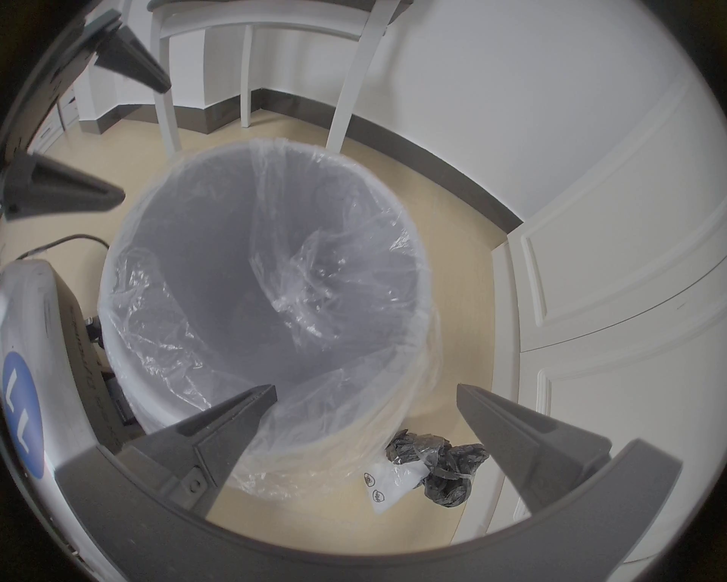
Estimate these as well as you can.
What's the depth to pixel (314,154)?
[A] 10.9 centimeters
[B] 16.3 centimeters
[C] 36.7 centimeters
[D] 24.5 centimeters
[B] 16.3 centimeters
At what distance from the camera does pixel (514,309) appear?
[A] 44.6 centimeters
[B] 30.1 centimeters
[A] 44.6 centimeters
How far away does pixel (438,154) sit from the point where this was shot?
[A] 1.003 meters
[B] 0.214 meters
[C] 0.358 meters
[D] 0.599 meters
[D] 0.599 meters
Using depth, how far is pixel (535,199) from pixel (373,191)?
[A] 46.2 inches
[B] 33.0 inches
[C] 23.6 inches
[B] 33.0 inches
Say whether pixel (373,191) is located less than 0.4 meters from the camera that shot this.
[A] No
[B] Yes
[B] Yes
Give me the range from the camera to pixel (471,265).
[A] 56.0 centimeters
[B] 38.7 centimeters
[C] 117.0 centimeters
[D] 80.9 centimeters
[A] 56.0 centimeters
